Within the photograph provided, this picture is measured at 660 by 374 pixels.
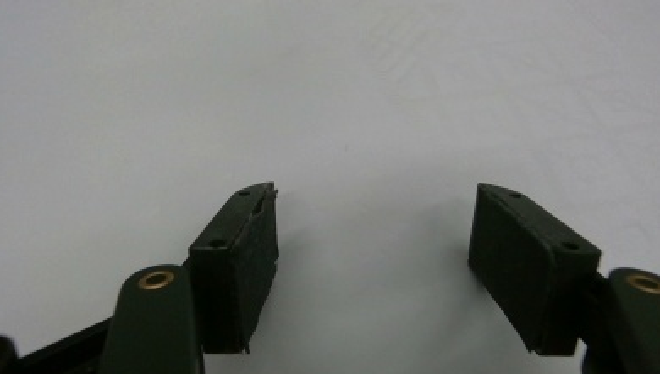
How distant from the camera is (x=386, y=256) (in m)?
0.114

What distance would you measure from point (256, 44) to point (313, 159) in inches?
2.73

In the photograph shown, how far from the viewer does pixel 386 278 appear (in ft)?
0.362

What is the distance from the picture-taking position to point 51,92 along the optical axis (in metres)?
0.158

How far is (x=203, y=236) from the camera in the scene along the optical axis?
71 mm

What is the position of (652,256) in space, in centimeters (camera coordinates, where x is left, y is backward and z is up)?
(-9.8, -10.9, -2.1)

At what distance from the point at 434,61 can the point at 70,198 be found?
0.149 metres

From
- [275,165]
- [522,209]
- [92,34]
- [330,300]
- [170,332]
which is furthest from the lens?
[92,34]

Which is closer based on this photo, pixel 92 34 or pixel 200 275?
pixel 200 275

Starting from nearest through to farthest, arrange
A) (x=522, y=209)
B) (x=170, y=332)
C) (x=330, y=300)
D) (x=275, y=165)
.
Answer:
(x=170, y=332) → (x=522, y=209) → (x=330, y=300) → (x=275, y=165)

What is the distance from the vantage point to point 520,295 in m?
0.072

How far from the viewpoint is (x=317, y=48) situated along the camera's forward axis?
0.163 m

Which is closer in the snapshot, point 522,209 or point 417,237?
point 522,209

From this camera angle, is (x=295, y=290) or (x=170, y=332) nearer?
(x=170, y=332)

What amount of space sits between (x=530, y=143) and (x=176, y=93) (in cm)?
14.0

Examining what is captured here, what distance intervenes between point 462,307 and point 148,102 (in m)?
0.141

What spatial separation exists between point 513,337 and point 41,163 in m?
0.171

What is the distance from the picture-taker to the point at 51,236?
4.87 inches

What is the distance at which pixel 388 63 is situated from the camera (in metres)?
0.156

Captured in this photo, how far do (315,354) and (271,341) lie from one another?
0.013m

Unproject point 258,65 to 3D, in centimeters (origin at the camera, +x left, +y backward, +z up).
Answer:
(3.1, -16.0, 5.3)

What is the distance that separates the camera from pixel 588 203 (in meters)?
0.119

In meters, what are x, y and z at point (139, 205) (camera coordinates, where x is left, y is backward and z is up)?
(0.066, -0.128, -0.006)
